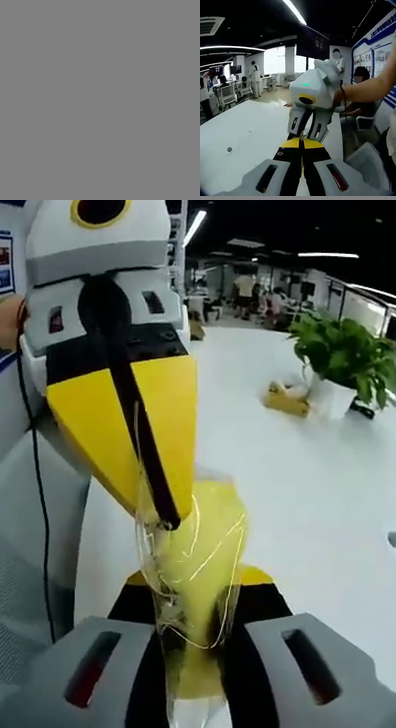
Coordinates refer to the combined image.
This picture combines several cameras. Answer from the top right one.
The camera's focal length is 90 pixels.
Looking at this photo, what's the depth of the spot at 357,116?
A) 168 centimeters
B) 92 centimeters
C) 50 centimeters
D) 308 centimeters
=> B
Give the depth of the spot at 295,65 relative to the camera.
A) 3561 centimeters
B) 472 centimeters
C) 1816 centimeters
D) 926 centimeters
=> B
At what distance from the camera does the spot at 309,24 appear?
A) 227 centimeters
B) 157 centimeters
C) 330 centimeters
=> A
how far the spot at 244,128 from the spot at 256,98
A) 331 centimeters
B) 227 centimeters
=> A
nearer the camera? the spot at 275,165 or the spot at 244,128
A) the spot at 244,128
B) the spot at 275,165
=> B
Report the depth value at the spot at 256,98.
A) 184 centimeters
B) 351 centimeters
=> B
